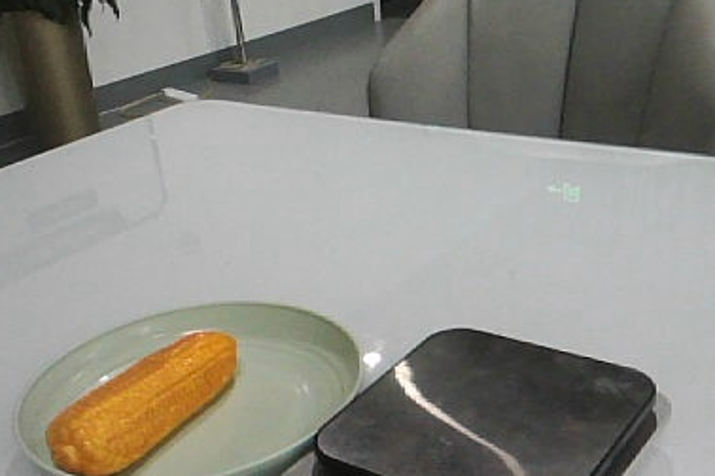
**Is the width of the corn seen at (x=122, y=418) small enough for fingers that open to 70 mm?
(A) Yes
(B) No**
A

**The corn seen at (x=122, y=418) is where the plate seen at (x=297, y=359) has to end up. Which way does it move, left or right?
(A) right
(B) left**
B

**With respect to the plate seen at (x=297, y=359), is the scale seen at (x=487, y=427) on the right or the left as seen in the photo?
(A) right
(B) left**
A

